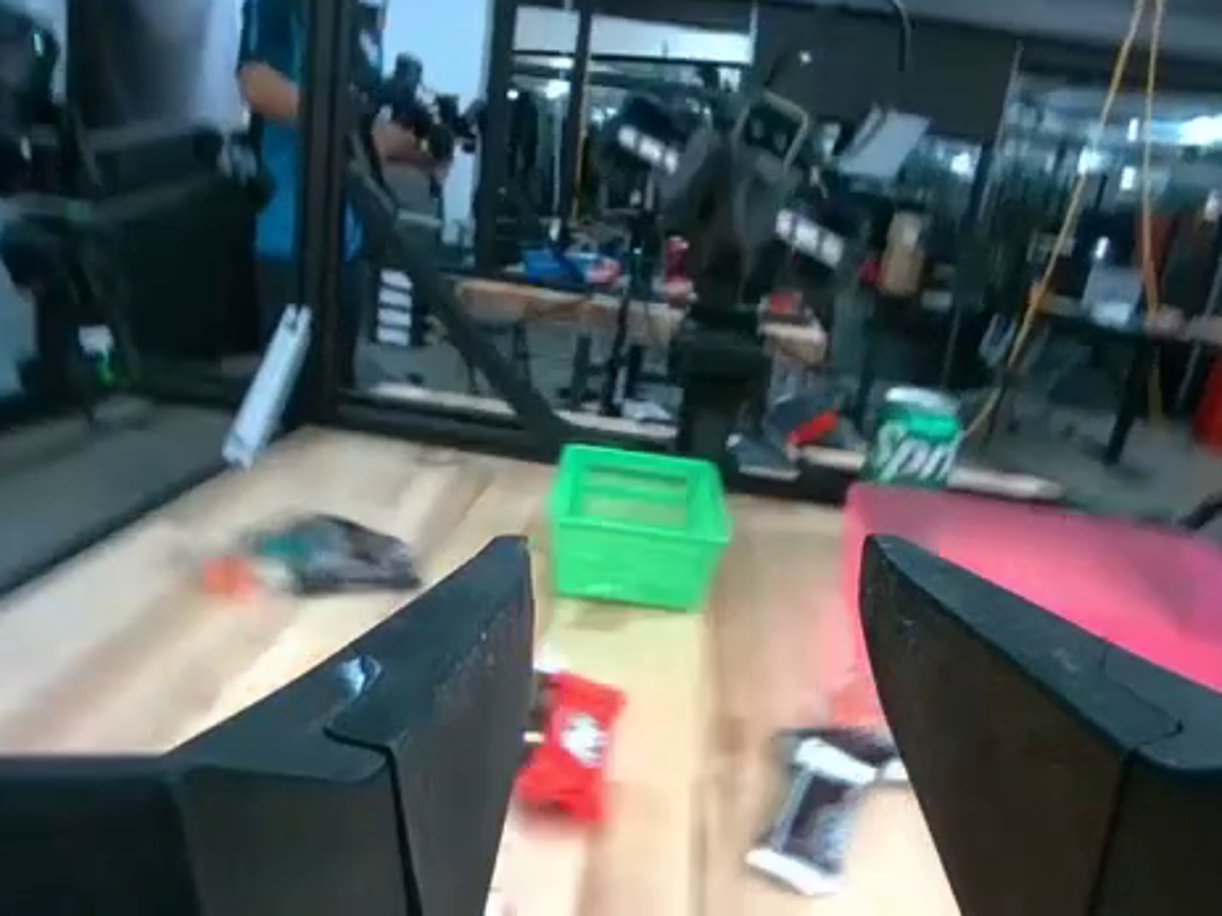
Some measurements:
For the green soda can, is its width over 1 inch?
yes
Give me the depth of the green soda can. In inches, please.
Roughly 24.7 inches from the viewpoint.
